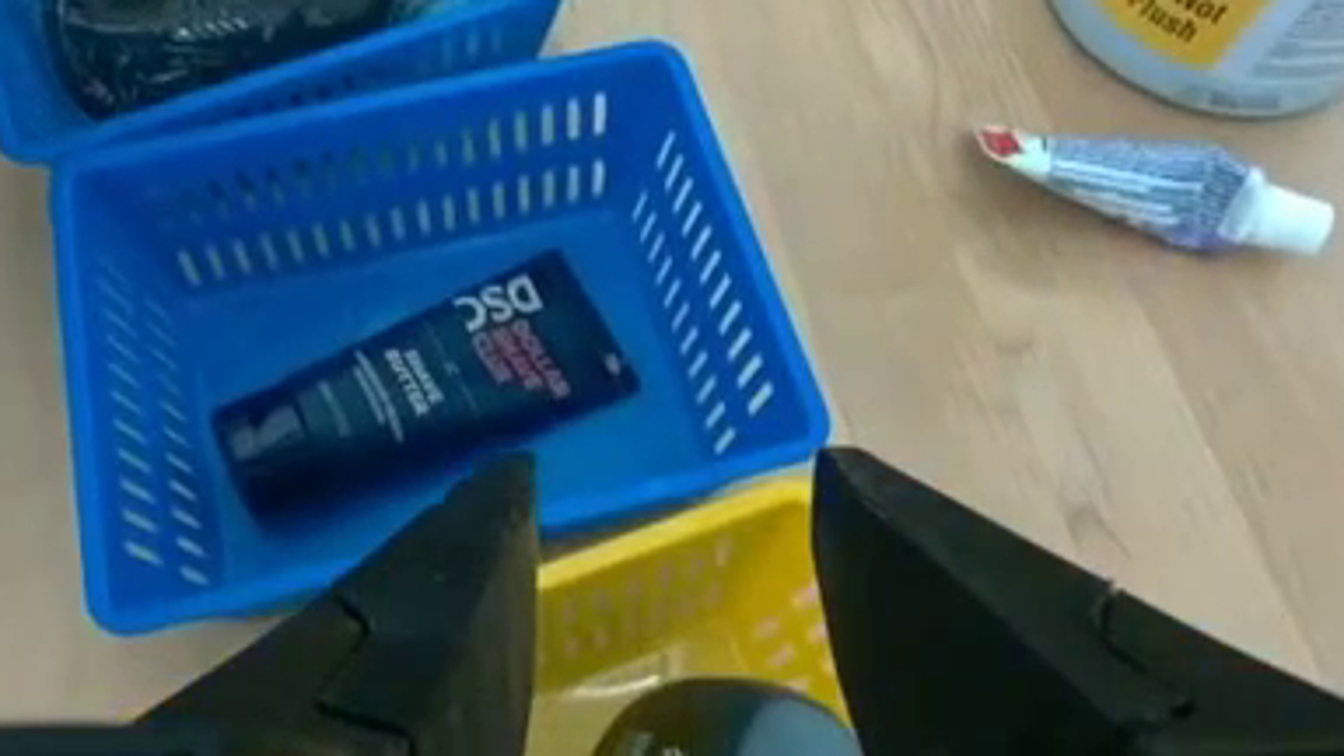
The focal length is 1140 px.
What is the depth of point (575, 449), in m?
0.290
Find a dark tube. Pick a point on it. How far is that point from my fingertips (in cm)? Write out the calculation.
Where the fingertips would meet: at (670, 496), depth ≈ 10.9 cm
Dark tube: at (418, 397), depth ≈ 27.3 cm
Ahead = object depth - fingertip depth = 27.3 - 10.9 = 16.4 cm
Right of the fingertips ≈ -4.5 cm
Down from the fingertips ≈ 0.4 cm
Distance = √(ahead² + right² + down²) = √(16.4² + (-4.5)² + 0.4²) = 17.0 cm
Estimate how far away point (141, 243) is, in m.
0.281
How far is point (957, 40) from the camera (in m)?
0.360
